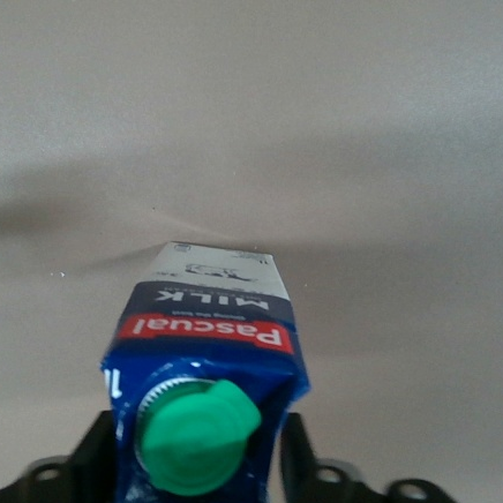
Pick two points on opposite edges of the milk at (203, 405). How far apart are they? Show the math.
True span ≈ 5.3 cm
Edge pixels: (109, 395), (287, 415)
Apparent span = √((287 - 109)² + (415 - 395)²) = 179 px
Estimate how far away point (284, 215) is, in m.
0.307
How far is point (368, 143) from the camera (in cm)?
29.5
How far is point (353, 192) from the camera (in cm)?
30.3
